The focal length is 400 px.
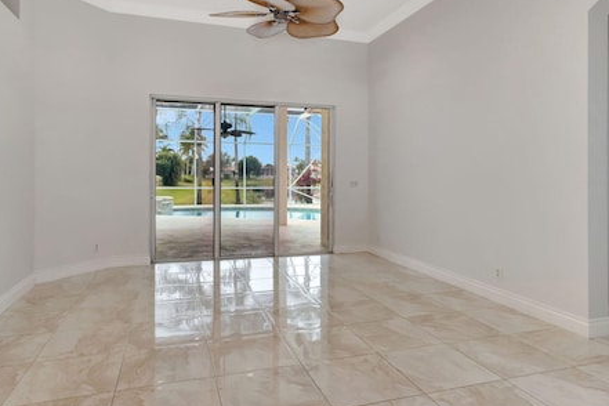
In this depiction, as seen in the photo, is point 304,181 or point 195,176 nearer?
point 195,176

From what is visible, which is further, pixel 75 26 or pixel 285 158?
pixel 285 158

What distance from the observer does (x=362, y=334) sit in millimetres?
3234

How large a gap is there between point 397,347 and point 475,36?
10.6 ft

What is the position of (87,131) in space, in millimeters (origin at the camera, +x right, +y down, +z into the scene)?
(-2748, -909, 4990)

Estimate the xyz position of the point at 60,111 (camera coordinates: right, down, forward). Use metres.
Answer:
(-2.93, -1.11, 4.70)

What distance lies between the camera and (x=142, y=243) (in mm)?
5518

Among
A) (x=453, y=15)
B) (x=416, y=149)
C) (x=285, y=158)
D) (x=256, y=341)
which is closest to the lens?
(x=256, y=341)

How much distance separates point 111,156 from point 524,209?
485 cm

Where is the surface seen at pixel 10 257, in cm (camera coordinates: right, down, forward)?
(-286, 52, 390)

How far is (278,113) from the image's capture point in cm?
598

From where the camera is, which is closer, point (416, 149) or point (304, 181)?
point (416, 149)

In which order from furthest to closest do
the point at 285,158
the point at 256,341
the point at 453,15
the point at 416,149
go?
1. the point at 285,158
2. the point at 416,149
3. the point at 453,15
4. the point at 256,341

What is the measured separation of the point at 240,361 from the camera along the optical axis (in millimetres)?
2776

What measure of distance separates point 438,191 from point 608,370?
98.6 inches

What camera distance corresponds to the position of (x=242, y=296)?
424cm

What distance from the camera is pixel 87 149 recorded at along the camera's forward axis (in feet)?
16.5

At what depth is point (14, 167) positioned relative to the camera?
13.0 ft

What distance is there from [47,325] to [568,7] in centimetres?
501

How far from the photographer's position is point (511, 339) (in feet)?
10.4

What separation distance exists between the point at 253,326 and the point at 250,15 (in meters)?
2.72

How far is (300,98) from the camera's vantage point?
606cm

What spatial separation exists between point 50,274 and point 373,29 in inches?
217
